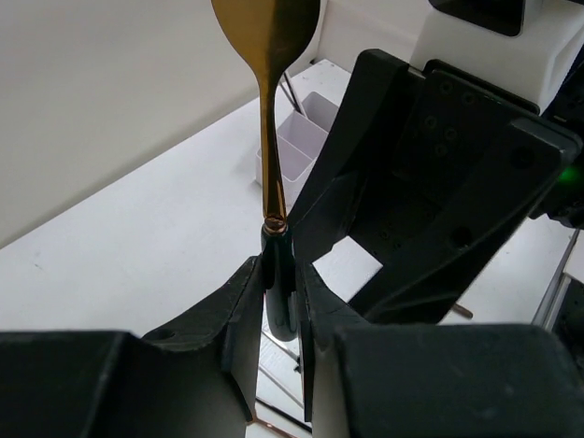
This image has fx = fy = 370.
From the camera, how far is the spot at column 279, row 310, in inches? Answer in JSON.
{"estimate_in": 5.9}
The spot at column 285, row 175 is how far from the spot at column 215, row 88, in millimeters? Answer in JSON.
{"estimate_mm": 239}
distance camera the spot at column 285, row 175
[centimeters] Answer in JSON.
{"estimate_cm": 68.5}
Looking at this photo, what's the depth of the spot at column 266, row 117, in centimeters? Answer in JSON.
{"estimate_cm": 11.9}
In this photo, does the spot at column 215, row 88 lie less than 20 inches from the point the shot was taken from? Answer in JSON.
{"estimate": false}
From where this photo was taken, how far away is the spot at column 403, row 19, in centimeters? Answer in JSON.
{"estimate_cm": 78.7}
